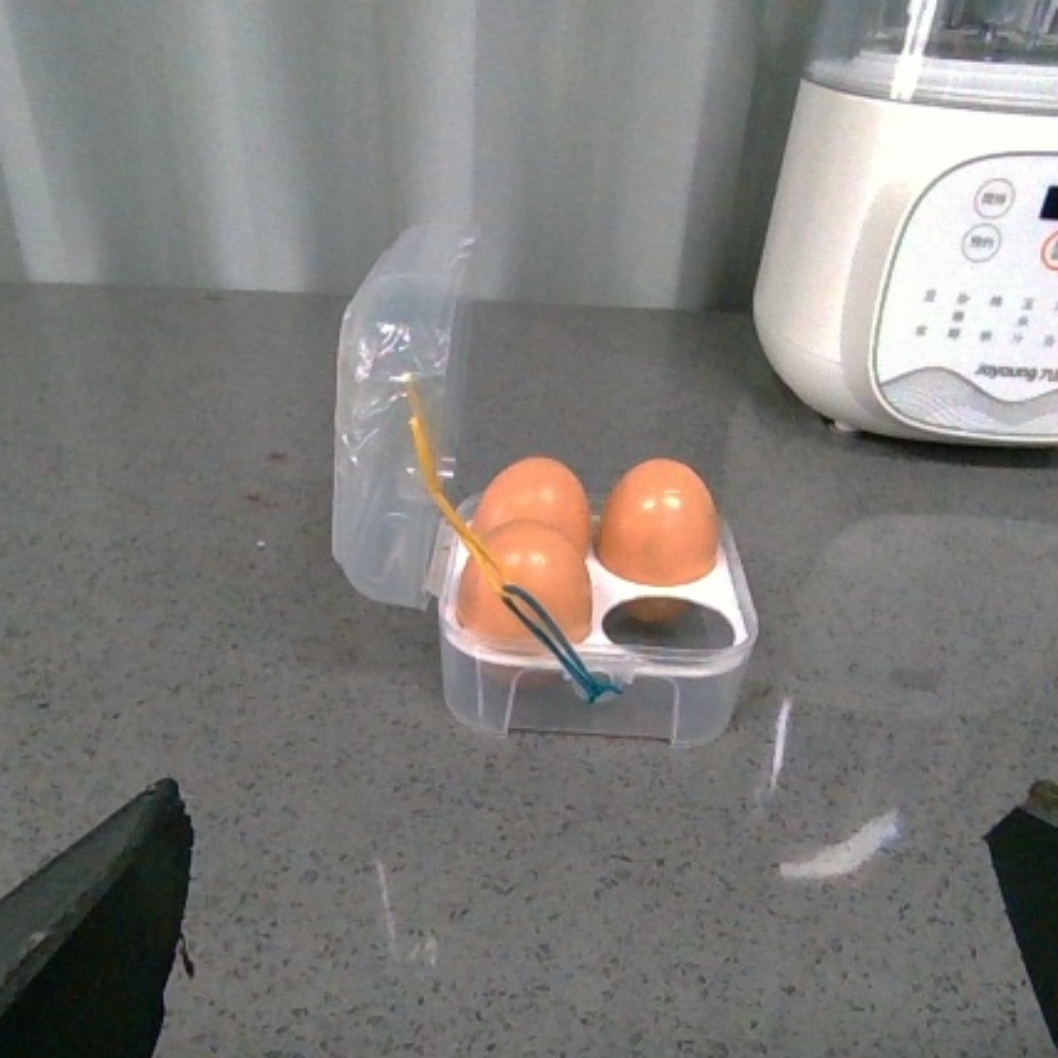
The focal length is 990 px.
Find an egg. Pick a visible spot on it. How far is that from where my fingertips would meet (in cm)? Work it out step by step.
Where the fingertips would meet: at (591, 817), depth ≈ 10.2 cm
Egg: at (536, 489), depth ≈ 33.0 cm
Ahead = object depth - fingertip depth = 33.0 - 10.2 = 22.8 cm
Right of the fingertips ≈ 0.2 cm
Down from the fingertips ≈ -6.1 cm
Straight-line distance = √(ahead² + right² + down²) = √(22.8² + 0.2² + (-6.1)²) = 23.6 cm
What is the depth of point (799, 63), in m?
0.650
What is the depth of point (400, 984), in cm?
23.5
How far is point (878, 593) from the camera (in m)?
0.398
